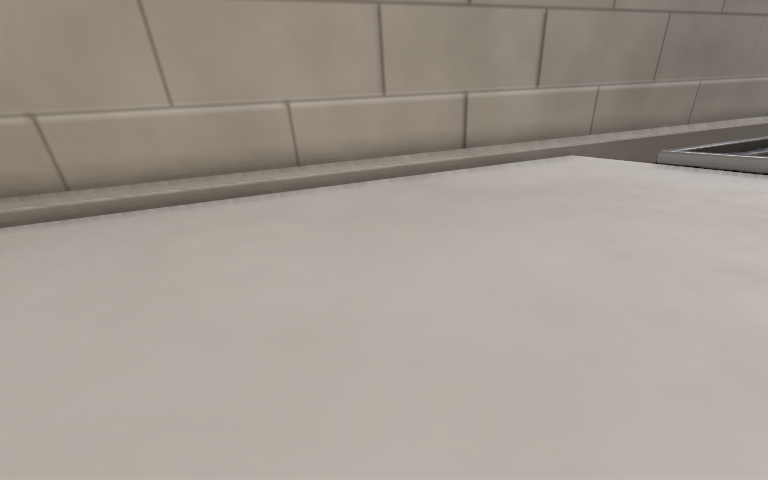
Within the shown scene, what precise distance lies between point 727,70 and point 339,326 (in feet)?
3.73

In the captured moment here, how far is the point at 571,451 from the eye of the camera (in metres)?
0.08

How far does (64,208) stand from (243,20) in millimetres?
330

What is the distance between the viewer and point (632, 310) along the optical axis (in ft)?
0.43

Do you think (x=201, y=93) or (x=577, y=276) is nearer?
(x=577, y=276)

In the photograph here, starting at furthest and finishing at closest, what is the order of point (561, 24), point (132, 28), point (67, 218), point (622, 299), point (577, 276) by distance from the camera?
1. point (561, 24)
2. point (132, 28)
3. point (67, 218)
4. point (577, 276)
5. point (622, 299)

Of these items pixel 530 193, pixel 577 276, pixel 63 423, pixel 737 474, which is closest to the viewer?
pixel 737 474

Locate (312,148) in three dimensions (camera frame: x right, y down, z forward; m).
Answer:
(-0.120, -0.154, 0.498)

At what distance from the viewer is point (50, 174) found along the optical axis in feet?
1.34

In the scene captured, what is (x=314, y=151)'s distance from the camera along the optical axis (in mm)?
501

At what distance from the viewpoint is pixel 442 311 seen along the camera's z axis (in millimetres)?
139

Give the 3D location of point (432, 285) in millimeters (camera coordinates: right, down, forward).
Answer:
(26, 25, 161)

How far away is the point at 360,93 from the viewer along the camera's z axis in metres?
0.49

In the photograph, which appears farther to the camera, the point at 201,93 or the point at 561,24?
the point at 561,24

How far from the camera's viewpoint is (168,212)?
1.145 feet

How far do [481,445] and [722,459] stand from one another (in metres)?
0.06

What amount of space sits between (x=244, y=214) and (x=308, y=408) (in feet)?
0.88

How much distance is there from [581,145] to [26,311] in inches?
27.91

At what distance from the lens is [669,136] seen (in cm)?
60.2

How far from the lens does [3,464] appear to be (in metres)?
0.09

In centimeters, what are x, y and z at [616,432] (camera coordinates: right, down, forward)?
(6.5, 5.4, 8.3)

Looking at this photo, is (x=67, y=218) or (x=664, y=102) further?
(x=664, y=102)

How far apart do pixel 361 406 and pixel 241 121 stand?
478 mm
